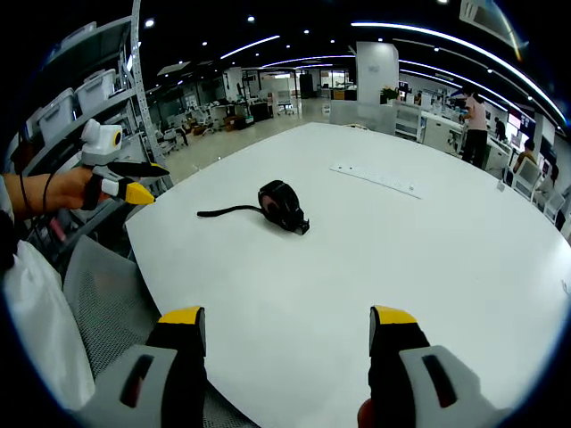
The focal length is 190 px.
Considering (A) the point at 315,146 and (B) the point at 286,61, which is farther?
(B) the point at 286,61

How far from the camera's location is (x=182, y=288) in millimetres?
287

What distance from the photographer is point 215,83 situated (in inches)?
186.50

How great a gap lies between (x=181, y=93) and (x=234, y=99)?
1.84 metres

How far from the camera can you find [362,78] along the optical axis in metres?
3.89

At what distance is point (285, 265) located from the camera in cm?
31.6

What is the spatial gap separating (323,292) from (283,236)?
5.48 inches

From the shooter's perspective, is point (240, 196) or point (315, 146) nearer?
point (240, 196)

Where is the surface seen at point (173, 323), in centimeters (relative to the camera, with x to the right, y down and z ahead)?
(-6.4, 5.7, 7.9)

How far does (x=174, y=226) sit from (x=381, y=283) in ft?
1.58

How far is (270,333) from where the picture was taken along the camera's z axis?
0.23 metres

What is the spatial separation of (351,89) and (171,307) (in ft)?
20.67

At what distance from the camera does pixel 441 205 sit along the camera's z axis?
1.303ft

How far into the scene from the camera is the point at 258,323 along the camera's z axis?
0.24 m

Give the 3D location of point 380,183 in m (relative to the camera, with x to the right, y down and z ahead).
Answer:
(0.263, -0.108, 0.493)

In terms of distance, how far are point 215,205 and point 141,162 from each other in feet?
0.77

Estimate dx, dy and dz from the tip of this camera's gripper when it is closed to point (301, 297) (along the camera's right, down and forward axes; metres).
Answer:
(0.014, 0.054, 0.142)

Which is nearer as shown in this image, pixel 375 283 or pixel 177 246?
pixel 375 283

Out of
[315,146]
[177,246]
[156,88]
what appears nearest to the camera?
[177,246]

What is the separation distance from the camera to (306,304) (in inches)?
10.13

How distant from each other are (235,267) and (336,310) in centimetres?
18.6

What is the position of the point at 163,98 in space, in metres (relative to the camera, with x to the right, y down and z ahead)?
(-3.890, -3.789, 3.949)

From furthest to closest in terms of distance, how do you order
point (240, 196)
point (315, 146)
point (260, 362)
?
1. point (315, 146)
2. point (240, 196)
3. point (260, 362)

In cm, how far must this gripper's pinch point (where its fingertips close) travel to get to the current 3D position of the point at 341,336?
14.5

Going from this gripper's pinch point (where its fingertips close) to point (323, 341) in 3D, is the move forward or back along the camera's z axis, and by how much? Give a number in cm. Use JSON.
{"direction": "forward", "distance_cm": 8.7}

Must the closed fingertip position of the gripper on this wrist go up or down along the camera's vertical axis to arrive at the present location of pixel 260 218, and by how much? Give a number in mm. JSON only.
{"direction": "up", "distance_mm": 68}

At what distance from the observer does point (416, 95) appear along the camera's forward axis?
13.166 feet
